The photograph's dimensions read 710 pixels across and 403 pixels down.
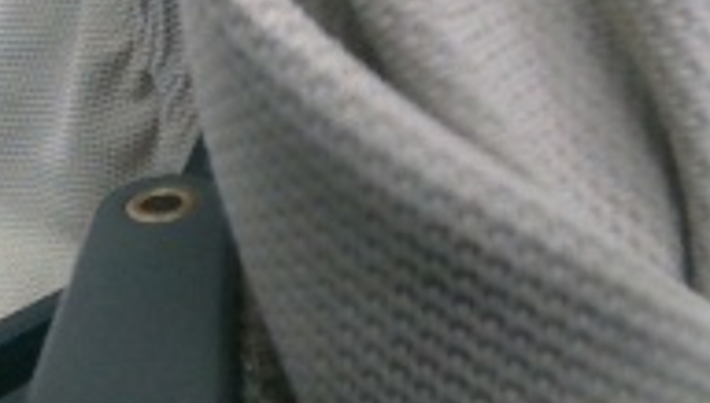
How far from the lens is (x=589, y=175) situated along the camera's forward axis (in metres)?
0.061

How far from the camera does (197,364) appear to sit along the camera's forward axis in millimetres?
62

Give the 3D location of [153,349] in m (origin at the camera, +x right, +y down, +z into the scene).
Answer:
(-0.015, 0.011, 0.063)

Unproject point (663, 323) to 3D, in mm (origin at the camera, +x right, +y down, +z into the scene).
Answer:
(21, 8, 54)

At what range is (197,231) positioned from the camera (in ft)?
0.247

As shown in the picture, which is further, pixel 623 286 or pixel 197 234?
pixel 197 234

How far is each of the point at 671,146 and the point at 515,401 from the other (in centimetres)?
2.3

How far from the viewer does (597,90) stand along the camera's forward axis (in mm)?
61

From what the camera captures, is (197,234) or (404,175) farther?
(197,234)

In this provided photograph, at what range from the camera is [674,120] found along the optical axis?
0.060 meters

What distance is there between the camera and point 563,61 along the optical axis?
6.1 cm

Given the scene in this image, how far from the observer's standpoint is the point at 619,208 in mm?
61

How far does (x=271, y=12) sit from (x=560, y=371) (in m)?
0.031

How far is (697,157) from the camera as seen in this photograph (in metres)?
0.060

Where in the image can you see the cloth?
(508, 142)

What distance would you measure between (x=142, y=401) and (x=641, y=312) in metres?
0.035
